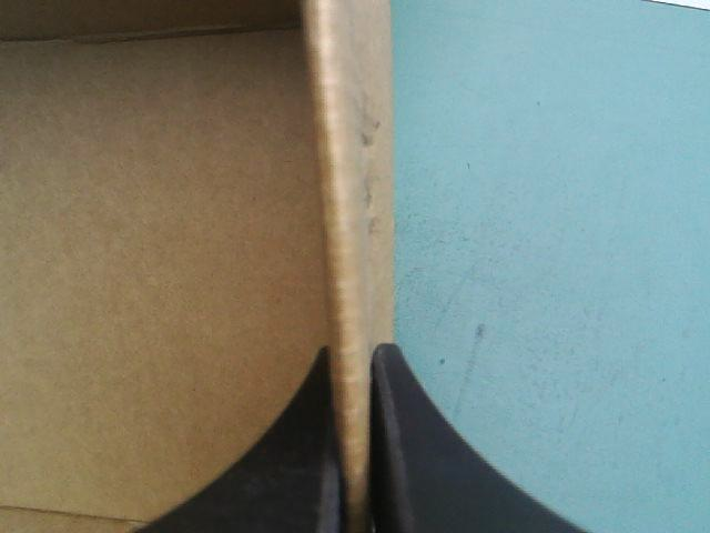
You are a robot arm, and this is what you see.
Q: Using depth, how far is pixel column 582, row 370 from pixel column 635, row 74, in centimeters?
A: It's about 27.4 cm.
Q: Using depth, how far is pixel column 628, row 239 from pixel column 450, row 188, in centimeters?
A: It's about 14.6 cm.
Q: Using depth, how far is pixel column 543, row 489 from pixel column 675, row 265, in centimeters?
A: It's about 19.9 cm.
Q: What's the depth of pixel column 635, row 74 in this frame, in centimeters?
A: 49.8 cm or so.
